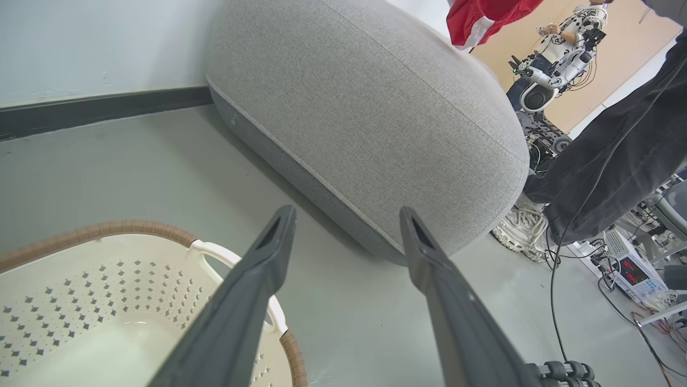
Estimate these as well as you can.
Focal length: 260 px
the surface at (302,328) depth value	38.7 cm.
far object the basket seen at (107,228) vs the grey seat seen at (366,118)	The grey seat.
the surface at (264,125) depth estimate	42.7 cm.
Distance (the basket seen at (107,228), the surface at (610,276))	168.8 cm.
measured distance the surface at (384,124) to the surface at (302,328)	32.1 cm.
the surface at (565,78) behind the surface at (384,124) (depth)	139.9 cm.
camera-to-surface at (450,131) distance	33.2 cm.
